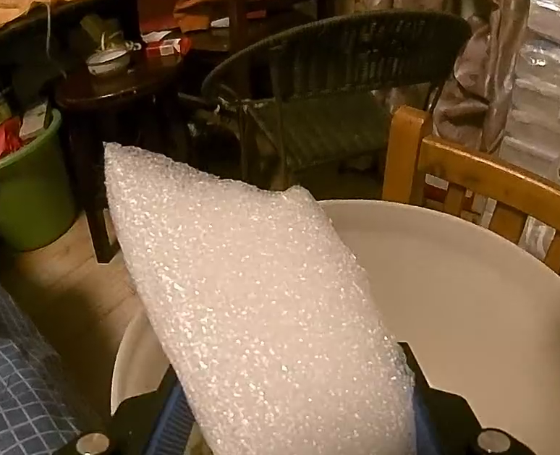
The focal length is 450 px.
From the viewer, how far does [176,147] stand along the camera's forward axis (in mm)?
1151

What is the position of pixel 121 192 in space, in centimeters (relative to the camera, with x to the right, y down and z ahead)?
(-4.4, -1.0, 11.7)

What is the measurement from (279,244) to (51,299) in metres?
1.058

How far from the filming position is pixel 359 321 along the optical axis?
0.346ft

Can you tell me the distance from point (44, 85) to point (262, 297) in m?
1.239

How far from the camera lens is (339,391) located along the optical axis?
92mm

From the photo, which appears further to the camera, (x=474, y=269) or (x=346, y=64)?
(x=346, y=64)

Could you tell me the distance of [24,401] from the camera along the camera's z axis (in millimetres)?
216

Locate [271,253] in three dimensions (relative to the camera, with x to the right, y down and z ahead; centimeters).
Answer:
(-0.2, 0.7, 11.3)

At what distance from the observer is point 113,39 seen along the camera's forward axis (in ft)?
3.683

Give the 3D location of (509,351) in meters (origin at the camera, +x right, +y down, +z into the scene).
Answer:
(0.149, 0.079, 0.253)

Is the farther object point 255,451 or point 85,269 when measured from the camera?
point 85,269

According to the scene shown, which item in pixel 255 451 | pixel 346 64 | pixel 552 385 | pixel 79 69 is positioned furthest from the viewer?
pixel 79 69

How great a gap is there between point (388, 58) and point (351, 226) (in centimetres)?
48.1

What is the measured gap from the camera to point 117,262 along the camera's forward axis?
1082 mm

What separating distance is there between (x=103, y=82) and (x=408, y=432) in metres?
0.915

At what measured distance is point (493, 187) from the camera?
1.200ft

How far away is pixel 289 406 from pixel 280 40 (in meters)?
0.567

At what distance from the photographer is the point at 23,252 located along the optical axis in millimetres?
1125

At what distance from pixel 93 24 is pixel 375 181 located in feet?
3.051

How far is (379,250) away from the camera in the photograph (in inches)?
11.42

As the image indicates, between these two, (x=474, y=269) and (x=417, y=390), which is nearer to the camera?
(x=417, y=390)

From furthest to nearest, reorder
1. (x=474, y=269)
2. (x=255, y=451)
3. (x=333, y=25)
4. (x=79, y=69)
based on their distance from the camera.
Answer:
(x=79, y=69) > (x=333, y=25) > (x=474, y=269) > (x=255, y=451)
